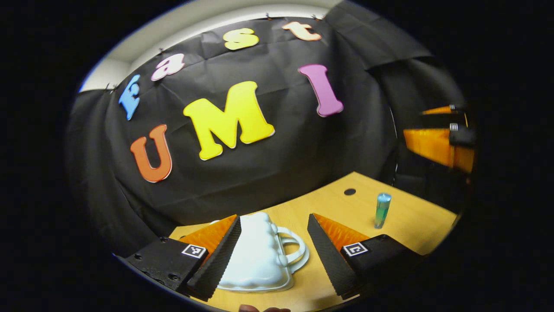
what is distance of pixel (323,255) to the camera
7.5 cm
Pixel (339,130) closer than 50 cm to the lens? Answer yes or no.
No
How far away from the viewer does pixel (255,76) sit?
52.8 cm
